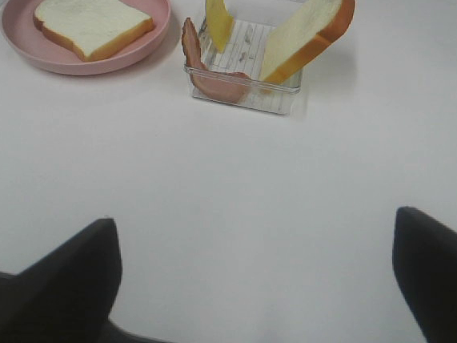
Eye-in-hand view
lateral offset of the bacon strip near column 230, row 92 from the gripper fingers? left 1.6cm
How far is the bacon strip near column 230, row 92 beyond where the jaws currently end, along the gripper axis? 35.1cm
